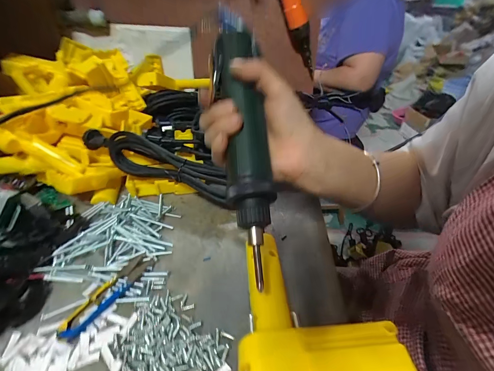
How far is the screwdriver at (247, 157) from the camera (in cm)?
23.3
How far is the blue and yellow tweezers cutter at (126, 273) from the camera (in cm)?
26.8
